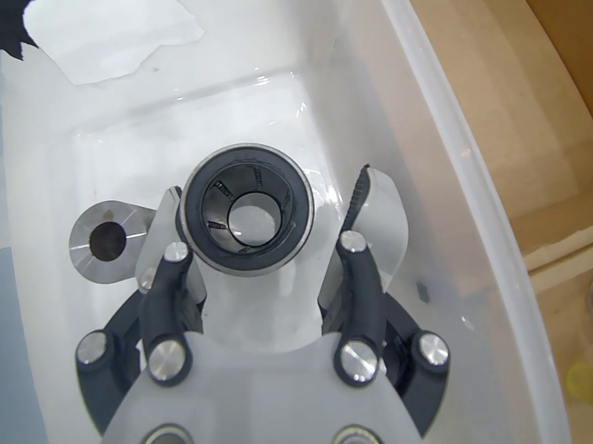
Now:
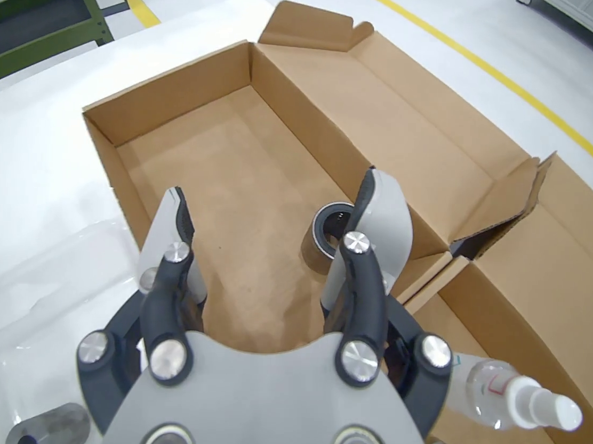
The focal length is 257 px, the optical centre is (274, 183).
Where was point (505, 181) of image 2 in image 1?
out of view
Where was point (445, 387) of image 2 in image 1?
on the gripper
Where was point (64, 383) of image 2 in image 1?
[160, 186]
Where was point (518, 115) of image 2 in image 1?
out of view
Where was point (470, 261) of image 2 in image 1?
out of view
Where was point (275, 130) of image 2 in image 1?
out of view
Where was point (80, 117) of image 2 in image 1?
out of view
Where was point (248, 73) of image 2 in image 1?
out of view
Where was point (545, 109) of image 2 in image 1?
out of view
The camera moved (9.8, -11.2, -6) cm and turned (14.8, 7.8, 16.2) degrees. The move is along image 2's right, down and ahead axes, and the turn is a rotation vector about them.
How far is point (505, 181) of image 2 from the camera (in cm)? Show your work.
Match in image 1: out of view, so can't triangulate
Depth ≈ 29.7 cm
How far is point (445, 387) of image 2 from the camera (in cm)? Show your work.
Match in image 1: it moves with the camera, so can't triangulate
Depth ≈ 6.1 cm
